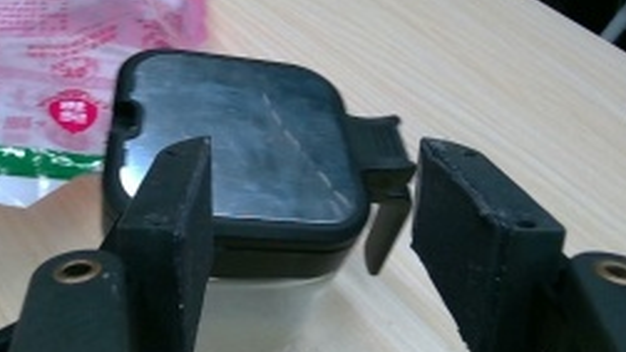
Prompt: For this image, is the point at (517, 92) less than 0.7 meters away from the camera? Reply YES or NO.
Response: YES

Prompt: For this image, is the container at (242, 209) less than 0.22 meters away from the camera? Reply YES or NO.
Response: YES

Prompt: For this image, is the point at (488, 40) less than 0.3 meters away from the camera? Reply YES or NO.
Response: NO

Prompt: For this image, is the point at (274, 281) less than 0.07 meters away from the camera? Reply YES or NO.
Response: NO

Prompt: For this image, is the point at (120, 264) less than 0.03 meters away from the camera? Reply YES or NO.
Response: NO

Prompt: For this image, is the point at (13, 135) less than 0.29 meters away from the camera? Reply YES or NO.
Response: YES

